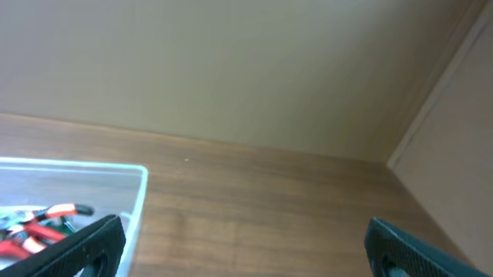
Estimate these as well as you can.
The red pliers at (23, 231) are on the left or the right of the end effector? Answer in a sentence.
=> For alignment with the red pliers at (23, 231), the direction of travel is left.
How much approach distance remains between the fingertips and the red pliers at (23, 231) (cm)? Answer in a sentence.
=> The fingertips would draw level with the red pliers at (23, 231) after a forward move of 20.2 cm.
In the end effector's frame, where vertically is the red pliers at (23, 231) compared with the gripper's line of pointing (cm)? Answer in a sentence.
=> The up/down offset of the red pliers at (23, 231) from the tool axis, in the tool frame, is 20.7 cm down.
